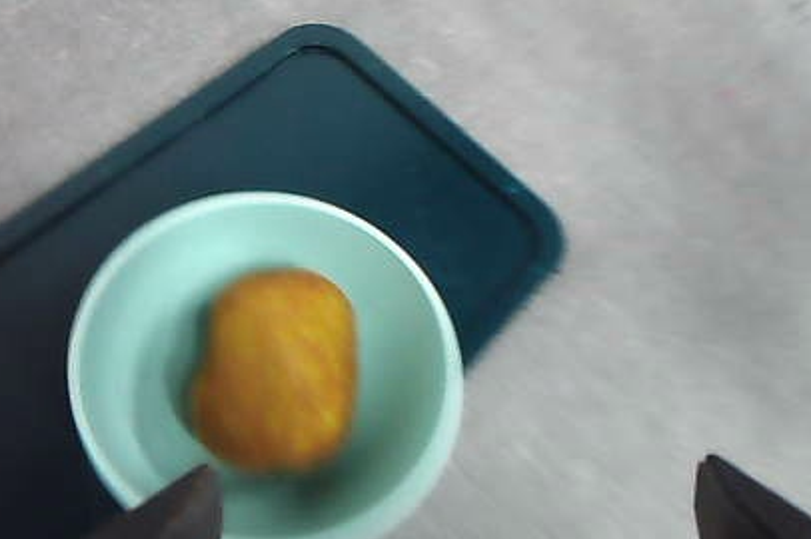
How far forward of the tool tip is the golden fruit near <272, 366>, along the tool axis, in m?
~0.166 metres.
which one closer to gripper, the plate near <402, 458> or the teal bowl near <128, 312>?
The plate.
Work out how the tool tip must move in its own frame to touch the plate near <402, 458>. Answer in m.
Left: 0.021 metres, down: 0.095 metres and forward: 0.157 metres.
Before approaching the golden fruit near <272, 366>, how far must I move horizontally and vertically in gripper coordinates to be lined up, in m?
Left: 0.064 metres and down: 0.065 metres.
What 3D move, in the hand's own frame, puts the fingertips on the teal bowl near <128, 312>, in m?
Left: 0.113 metres, down: 0.049 metres and forward: 0.175 metres.
